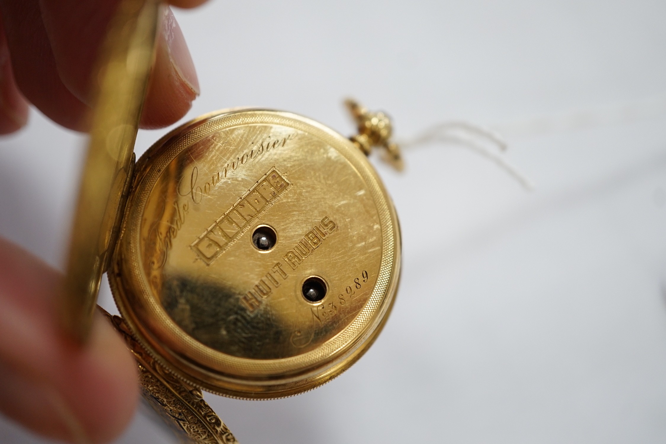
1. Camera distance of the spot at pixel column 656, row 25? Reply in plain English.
The depth of the spot at pixel column 656, row 25 is 6.3 inches.
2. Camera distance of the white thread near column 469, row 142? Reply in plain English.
The depth of the white thread near column 469, row 142 is 4.8 inches.
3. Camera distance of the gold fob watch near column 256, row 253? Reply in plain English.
The depth of the gold fob watch near column 256, row 253 is 3.7 inches.
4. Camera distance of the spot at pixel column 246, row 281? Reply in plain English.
The depth of the spot at pixel column 246, row 281 is 3.6 inches.
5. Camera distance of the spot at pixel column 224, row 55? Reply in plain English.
The depth of the spot at pixel column 224, row 55 is 5.6 inches.
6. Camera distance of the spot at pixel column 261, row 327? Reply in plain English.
The depth of the spot at pixel column 261, row 327 is 3.6 inches.
